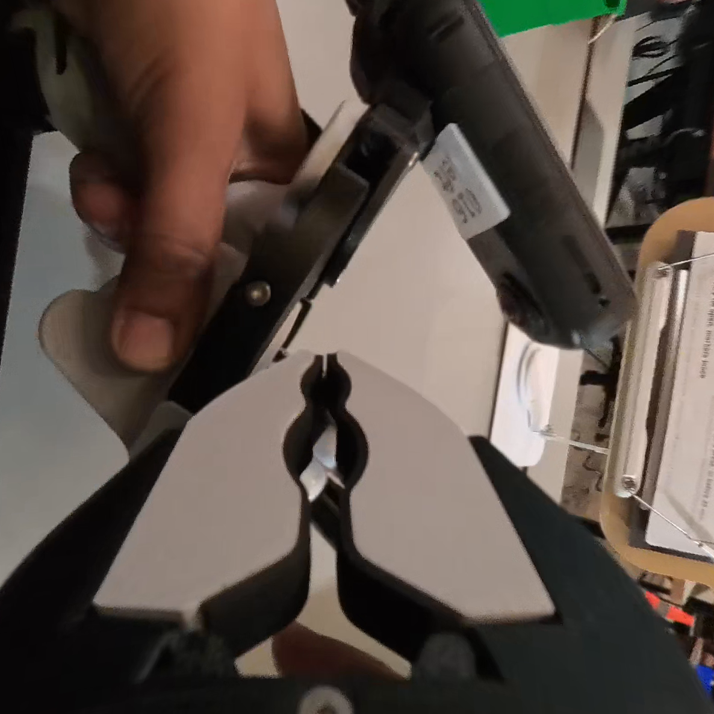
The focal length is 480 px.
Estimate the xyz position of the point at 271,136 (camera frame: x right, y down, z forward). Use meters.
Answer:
(-0.027, -0.066, 0.150)

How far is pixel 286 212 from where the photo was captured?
118 mm

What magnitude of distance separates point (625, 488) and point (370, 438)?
430 millimetres

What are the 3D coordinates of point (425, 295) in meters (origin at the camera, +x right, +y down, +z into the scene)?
(0.056, -0.050, 0.424)

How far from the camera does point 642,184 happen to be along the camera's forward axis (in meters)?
3.158

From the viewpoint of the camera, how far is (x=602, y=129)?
73.6 cm

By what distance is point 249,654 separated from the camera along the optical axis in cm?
29.8

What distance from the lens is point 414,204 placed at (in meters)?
0.401

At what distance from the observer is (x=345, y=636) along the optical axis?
1.224ft

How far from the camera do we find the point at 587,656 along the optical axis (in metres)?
0.060

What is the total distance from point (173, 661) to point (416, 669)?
3.0 centimetres

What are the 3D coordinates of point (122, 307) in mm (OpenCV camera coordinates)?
(-62, -12, 123)

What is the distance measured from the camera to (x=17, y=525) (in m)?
0.194

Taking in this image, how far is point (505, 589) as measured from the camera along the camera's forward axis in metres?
0.068
